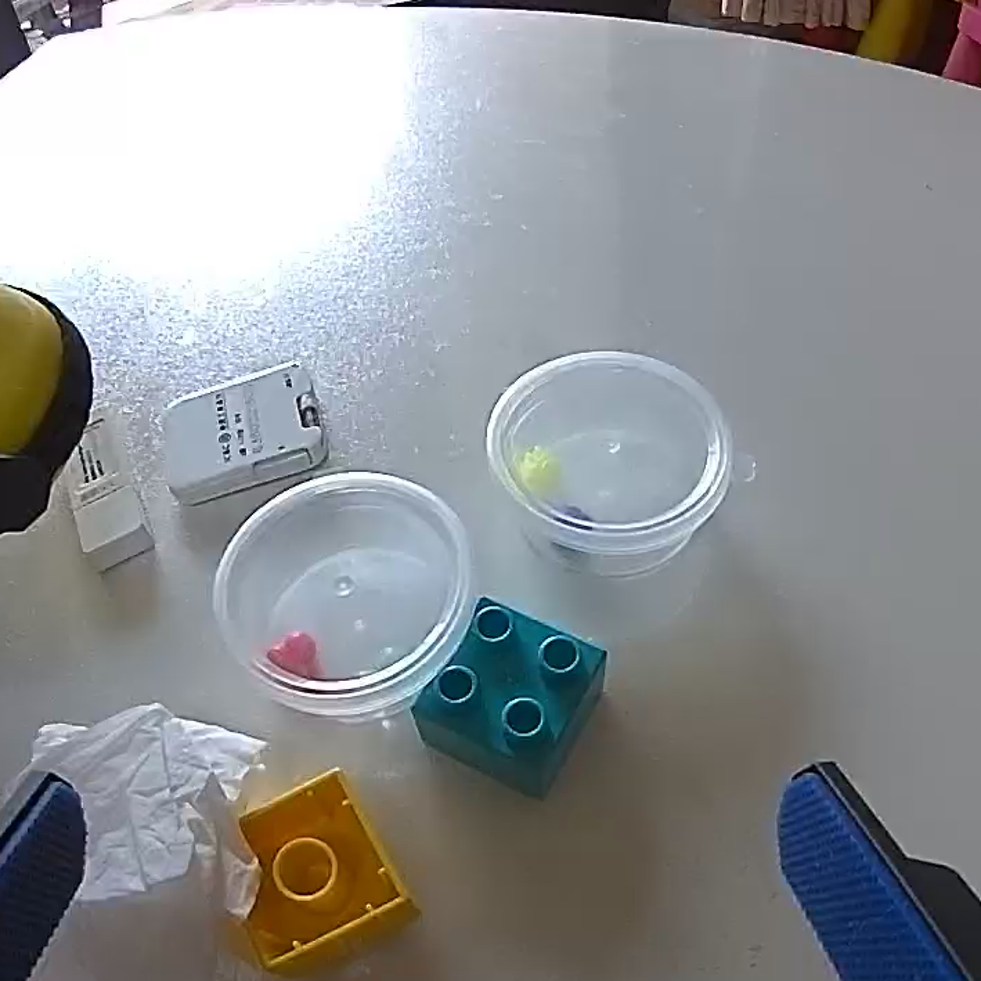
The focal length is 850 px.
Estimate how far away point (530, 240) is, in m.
0.29
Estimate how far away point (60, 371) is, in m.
0.19
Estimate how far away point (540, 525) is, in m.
0.20
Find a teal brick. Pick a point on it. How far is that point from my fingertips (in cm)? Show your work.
Where the fingertips would meet: pixel (433, 777), depth ~ 12.9 cm
Teal brick: pixel (522, 660), depth ~ 17.9 cm
Forward = object depth - fingertip depth = 17.9 - 12.9 = 5.0 cm
Right of the fingertips ~ 1.9 cm
Down from the fingertips ~ -1.1 cm
Straight-line distance = sqrt(forward**2 + right**2 + down**2) = sqrt(5.0**2 + 1.9**2 + (-1.1)**2) = 5.5 cm
